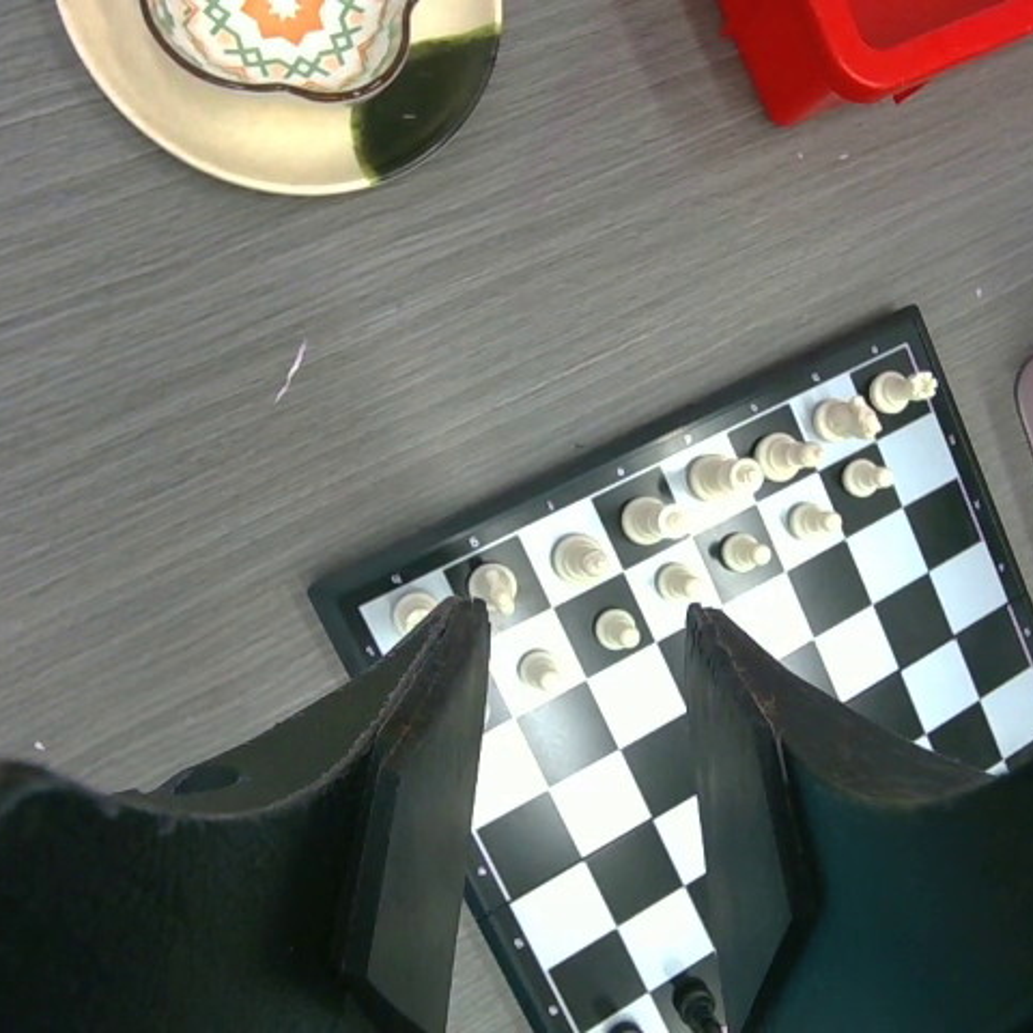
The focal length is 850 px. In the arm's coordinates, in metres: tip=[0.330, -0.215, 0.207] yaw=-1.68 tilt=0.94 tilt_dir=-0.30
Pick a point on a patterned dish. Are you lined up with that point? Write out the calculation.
Patterned dish: pixel (334, 52)
Where the gripper would land if lowered vertically: (470, 587)
Error right in the picture ≈ -0.052 m
Error up in the picture ≈ 0.195 m
Picture right, in the arm's axes = (cos(yaw), sin(yaw)) = (cos(-1.68), sin(-1.68)) = (-0.109, -0.994)
Picture up, in the arm's axes = (-sin(yaw), cos(yaw)) = (0.994, -0.109)
Move = error right × picture right + error up × picture up = -0.052 × (-0.109, -0.994) + 0.195 × (0.994, -0.109) = (0.199, 0.030) m
New position = tip + move = (0.330, -0.215) + (0.199, 0.030) = (0.529, -0.185) m
Length of the move = √(0.199² + 0.030²) = 0.201 m
Lined up (within 0.02 m)? 0.201 ≥ 0.02, so no
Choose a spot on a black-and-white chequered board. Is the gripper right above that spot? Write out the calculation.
Black-and-white chequered board: pixel (904, 614)
Where the gripper would land if lowered vertically: (470, 587)
Error right in the picture ≈ 0.188 m
Error up in the picture ≈ -0.013 m
Picture right, in the arm's axes = (cos(yaw), sin(yaw)) = (cos(-1.68), sin(-1.68)) = (-0.109, -0.994)
Picture up, in the arm's axes = (-sin(yaw), cos(yaw)) = (0.994, -0.109)
Move = error right × picture right + error up × picture up = 0.188 × (-0.109, -0.994) + (-0.013) × (0.994, -0.109) = (-0.033, -0.185) m
New position = tip + move = (0.330, -0.215) + (-0.033, -0.185) = (0.297, -0.400) m
Length of the move = √((-0.033)² + (-0.185)²) = 0.188 m
Lined up (within 0.02 m)? 0.188 ≥ 0.02, so no
